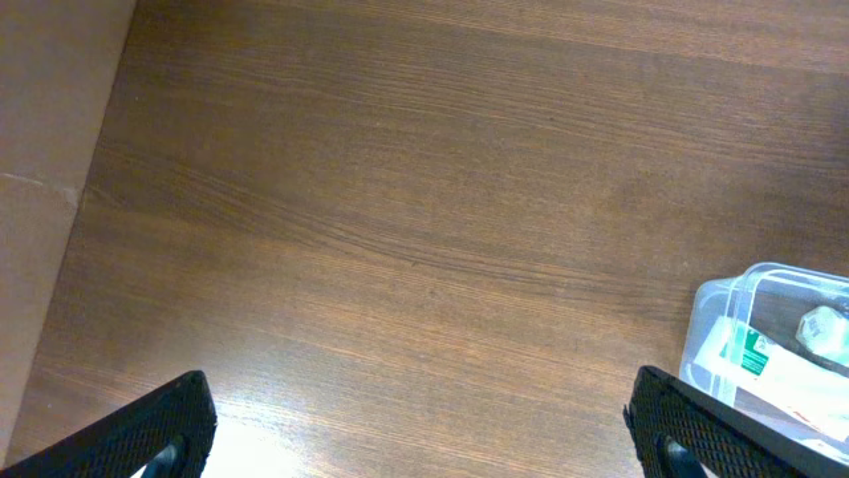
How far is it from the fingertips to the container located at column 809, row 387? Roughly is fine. 43 cm
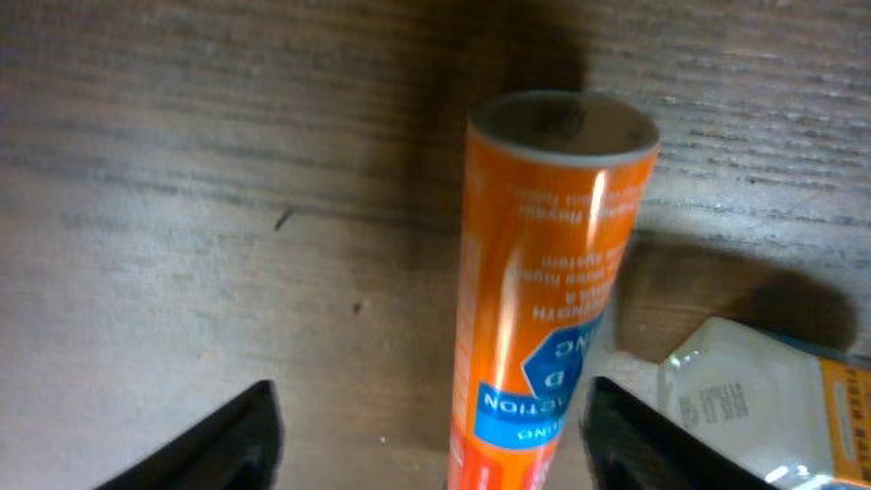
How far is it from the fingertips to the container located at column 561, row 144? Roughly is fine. 6 cm
